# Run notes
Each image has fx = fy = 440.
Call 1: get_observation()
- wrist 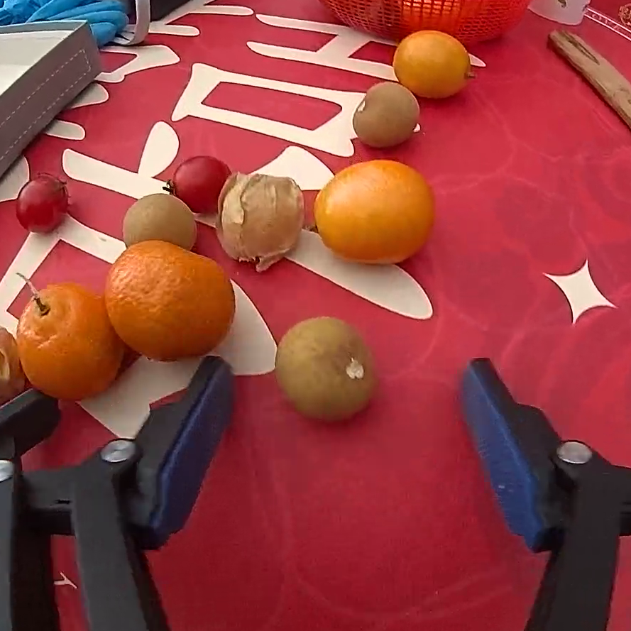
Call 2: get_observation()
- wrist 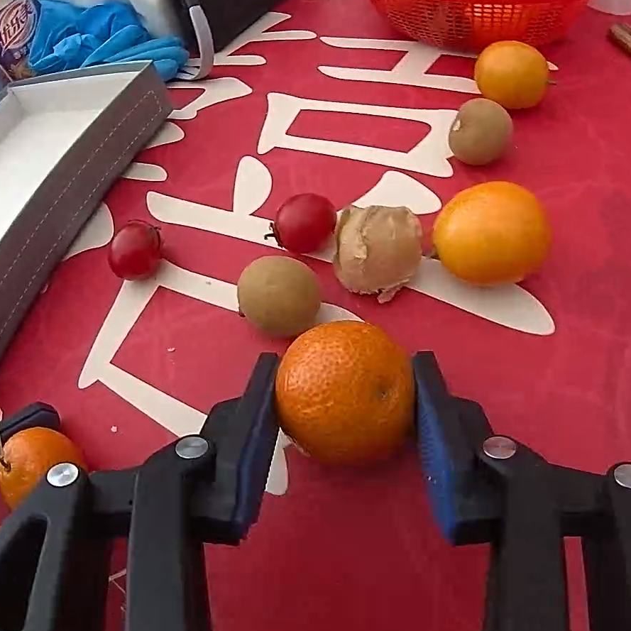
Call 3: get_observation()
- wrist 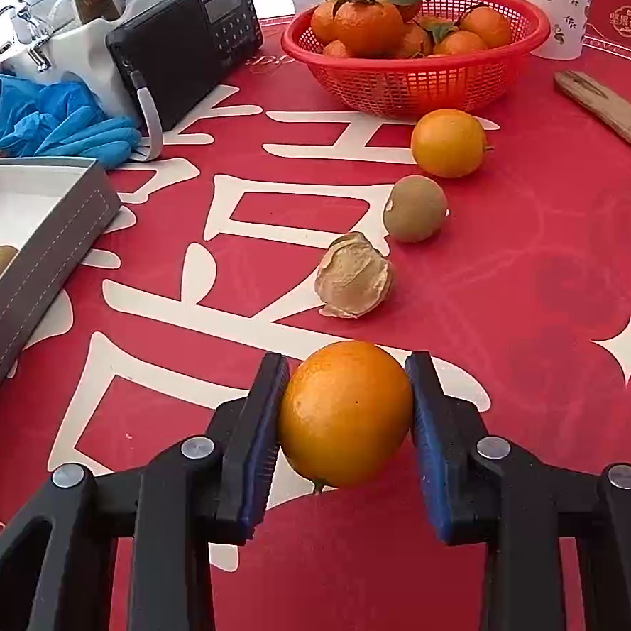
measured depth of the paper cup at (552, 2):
25.1 centimetres
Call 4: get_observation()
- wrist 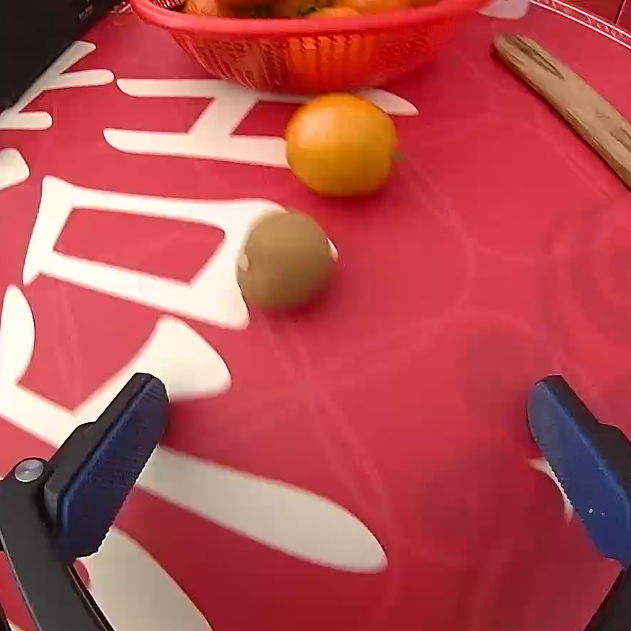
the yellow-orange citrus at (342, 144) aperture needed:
3.5 centimetres
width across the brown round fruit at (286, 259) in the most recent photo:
2.6 centimetres
